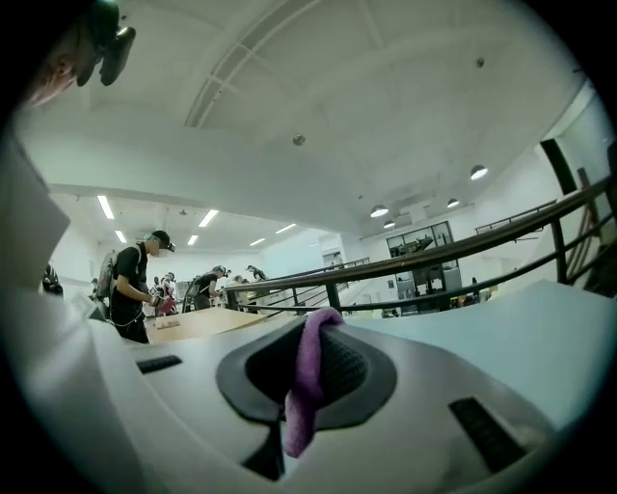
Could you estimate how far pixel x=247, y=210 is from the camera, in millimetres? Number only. 2144
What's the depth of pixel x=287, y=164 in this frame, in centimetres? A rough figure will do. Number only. 292
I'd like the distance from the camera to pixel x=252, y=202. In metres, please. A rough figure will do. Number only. 2.25
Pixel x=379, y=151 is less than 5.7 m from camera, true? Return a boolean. True
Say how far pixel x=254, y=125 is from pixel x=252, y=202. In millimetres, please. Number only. 1324
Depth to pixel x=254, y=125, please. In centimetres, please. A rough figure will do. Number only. 196
